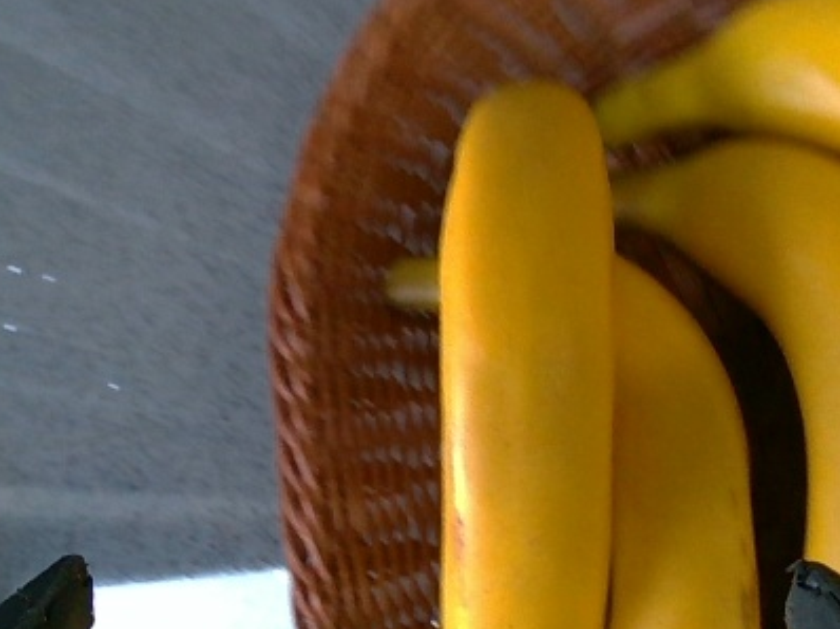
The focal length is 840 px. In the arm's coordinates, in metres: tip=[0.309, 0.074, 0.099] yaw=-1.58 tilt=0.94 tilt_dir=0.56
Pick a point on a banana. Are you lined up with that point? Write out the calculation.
Banana: at (528, 239)
Where the gripper would land if lowered vertically: (670, 589)
Error right in the image ≈ -0.012 m
Error up in the image ≈ 0.066 m
Image right, in the arm's axes = (cos(yaw), sin(yaw)) = (cos(-1.58), sin(-1.58)) = (-0.009, -1.000)
Image up, in the arm's axes = (-sin(yaw), cos(yaw)) = (1.000, -0.009)
Move = error right × image right + error up × image up = -0.012 × (-0.009, -1.000) + 0.066 × (1.000, -0.009) = (0.066, 0.011) m
New position = tip + move = (0.309, 0.074) + (0.066, 0.011) = (0.375, 0.085) m
Length of the move = √(0.066² + 0.011²) = 0.067 m
Lined up (within 0.02 m)? 0.067 ≥ 0.02, so no
